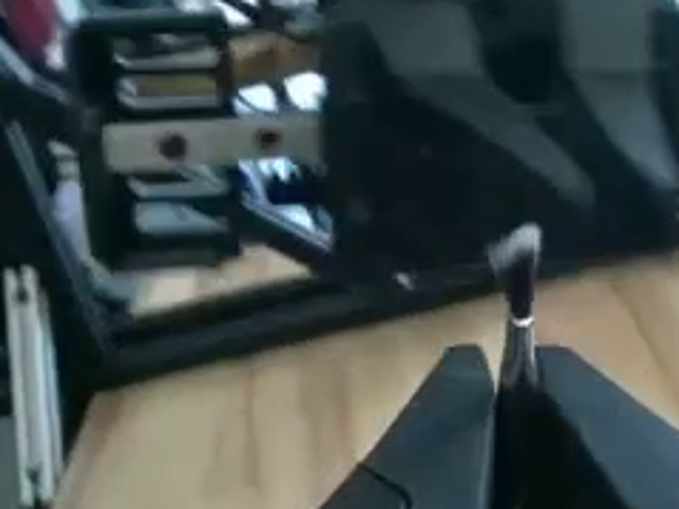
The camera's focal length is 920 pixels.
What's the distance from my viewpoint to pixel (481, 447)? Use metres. roughly 0.078 m
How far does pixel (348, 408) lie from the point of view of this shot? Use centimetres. roughly 57.9 cm
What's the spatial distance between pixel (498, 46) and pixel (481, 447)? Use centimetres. roughly 13.9 cm
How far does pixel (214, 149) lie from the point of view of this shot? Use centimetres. roughly 20.3 cm
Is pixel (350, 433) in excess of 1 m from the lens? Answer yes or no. no
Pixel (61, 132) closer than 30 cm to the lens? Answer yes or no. no
